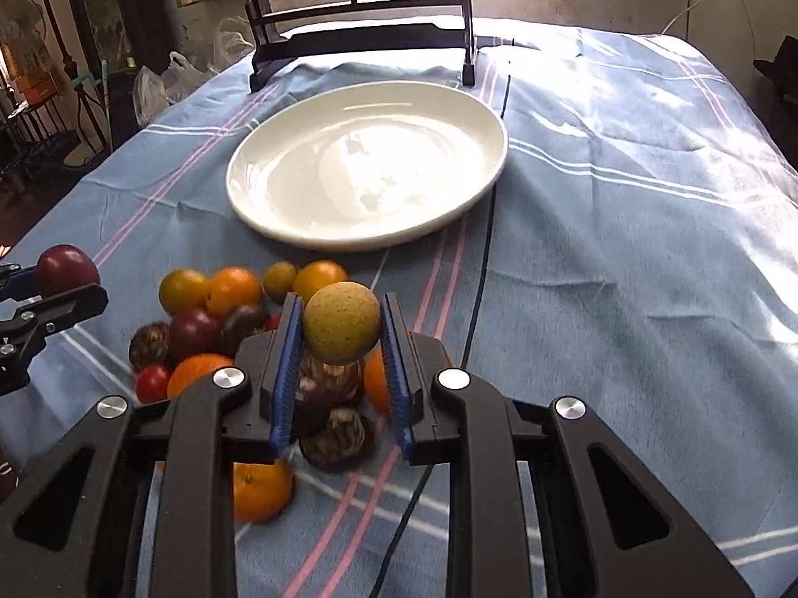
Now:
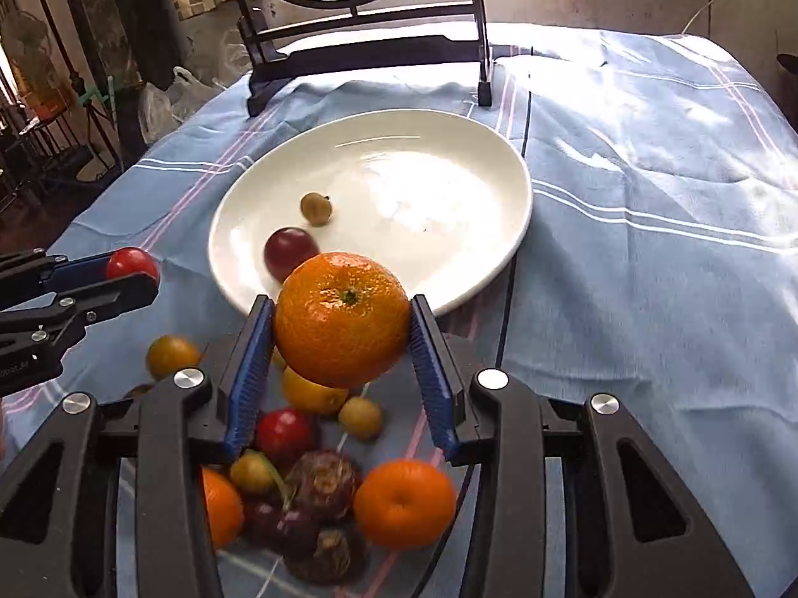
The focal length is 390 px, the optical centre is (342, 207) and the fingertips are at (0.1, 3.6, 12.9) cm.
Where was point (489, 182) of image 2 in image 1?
[472, 136]
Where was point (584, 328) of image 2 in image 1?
[556, 246]
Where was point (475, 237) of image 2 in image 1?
[459, 178]
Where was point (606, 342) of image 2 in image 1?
[575, 255]
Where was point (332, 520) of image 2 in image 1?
[343, 400]
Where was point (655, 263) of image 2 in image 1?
[617, 206]
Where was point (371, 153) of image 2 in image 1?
[368, 116]
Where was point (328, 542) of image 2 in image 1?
[342, 417]
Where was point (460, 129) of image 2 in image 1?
[448, 97]
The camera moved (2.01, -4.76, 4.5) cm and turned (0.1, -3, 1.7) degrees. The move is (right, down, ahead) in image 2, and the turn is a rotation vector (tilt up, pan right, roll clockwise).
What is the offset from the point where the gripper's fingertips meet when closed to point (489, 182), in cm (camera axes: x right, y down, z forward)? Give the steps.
Same point in image 1: (472, 136)
Lens distortion: small
Corrected for the turn = (472, 136) rotated by (-0.1, 3, -1.7) degrees = (493, 131)
Parallax in y = 131 - 182 = -51 px
Pixels from centre = 131 - 207 = -76 px
Depth = (focal length * move down - pixels from centre * move ahead) / parallax = (390 * (-4.76) - (-76) * 4.5) / (-51) = (-1856.4 - (-342)) / (-51) = -1514.4 / (-51) = 29.7 cm
Right of the camera ≈ 11.8 cm
Down from the camera ≈ -2.0 cm
From the fingertips = (right, down, depth) - fingertips = (11.8, -2.0, 29.7) - (0.1, 3.6, 12.9) = (11.7, -5.6, 16.8) cm
Between the fingers? no
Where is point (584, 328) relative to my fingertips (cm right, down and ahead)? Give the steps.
Same point in image 1: (556, 246)
Lens distortion: too large to triangulate
Depth by eye ≈ 18.6 cm
Right of the camera ≈ 14.0 cm
Down from the camera ≈ 7.0 cm
From the fingertips = (right, down, depth) - fingertips = (14.0, 7.0, 18.6) - (0.1, 3.6, 12.9) = (13.9, 3.4, 5.7) cm
Between the fingers? no
